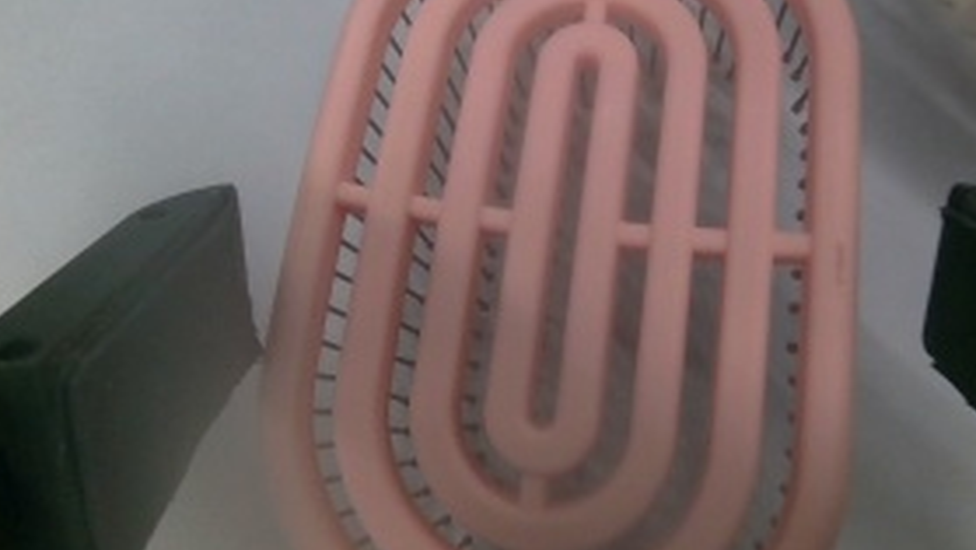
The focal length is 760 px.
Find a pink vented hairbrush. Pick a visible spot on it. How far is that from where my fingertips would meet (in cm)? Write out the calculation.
Where the fingertips would meet: at (576, 208), depth ≈ 11.2 cm
Pink vented hairbrush: at (536, 338), depth ≈ 9.8 cm
Forward = object depth − fingertip depth = 9.8 − 11.2 = -1.4 cm
Right of the fingertips ≈ -0.6 cm
Down from the fingertips ≈ 1.6 cm
Straight-line distance = √(forward² + right² + down²) = √((-1.4)² + (-0.6)² + 1.6²) = 2.2 cm
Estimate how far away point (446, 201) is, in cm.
10.3
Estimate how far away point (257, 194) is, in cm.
14.3
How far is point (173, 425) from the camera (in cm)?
7.1
